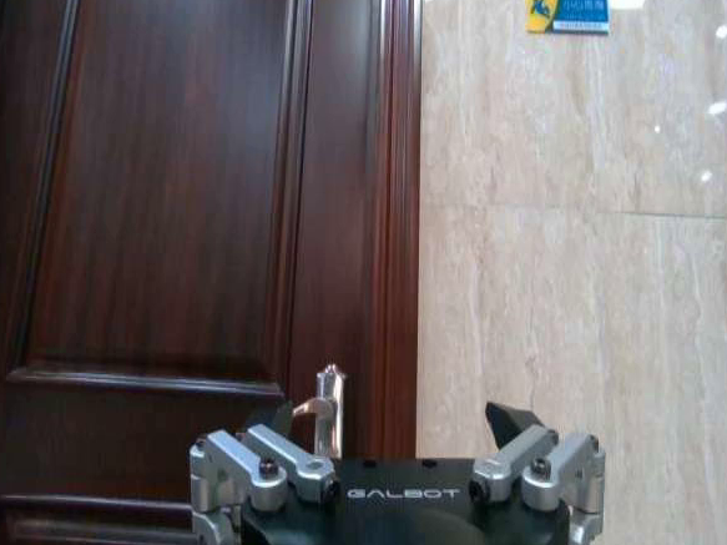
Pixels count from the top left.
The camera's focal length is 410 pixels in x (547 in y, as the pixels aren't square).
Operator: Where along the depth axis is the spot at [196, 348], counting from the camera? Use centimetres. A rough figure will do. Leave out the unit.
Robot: 65
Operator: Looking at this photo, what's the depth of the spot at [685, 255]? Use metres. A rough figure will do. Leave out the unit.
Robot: 0.54
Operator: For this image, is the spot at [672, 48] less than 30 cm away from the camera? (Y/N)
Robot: N
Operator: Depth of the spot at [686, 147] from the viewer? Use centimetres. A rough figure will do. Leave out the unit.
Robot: 57
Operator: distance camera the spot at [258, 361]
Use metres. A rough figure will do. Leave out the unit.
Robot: 0.64
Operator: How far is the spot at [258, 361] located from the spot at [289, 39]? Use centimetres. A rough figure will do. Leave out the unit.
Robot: 42
